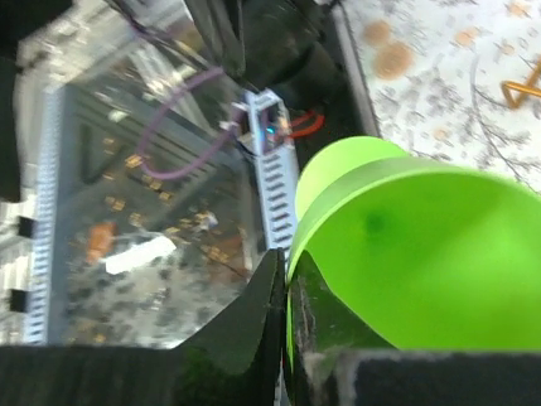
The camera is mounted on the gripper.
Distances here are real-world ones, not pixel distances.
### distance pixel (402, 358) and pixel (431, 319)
13.8 centimetres

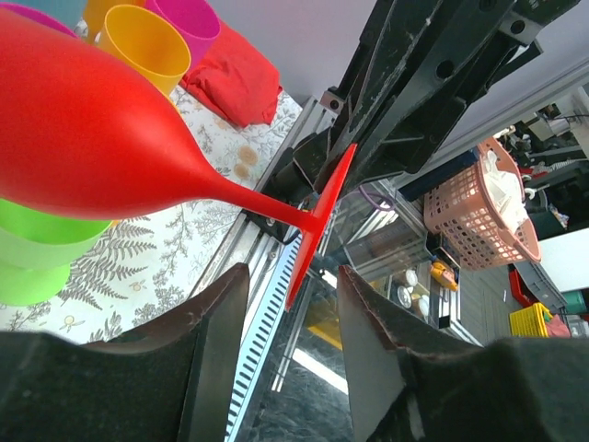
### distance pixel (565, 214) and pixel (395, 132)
481.5 centimetres

